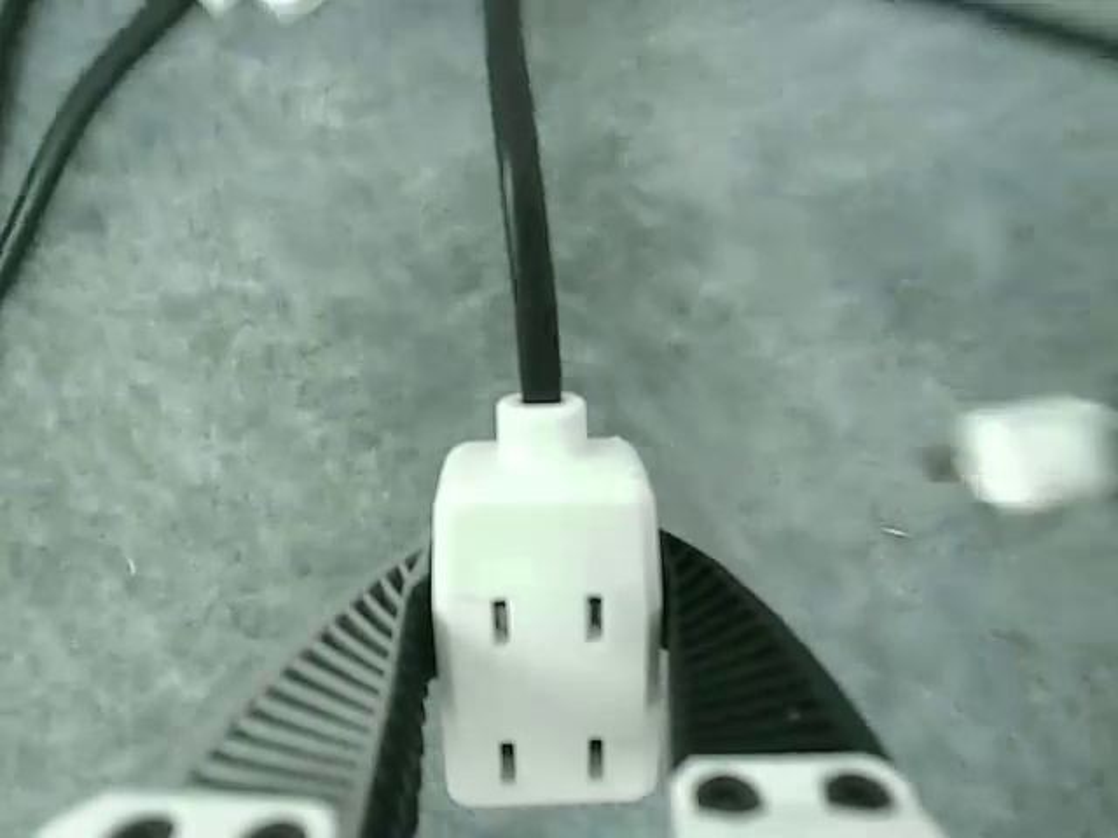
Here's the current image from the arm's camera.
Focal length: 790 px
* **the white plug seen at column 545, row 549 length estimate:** 49 mm
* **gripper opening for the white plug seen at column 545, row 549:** 27 mm
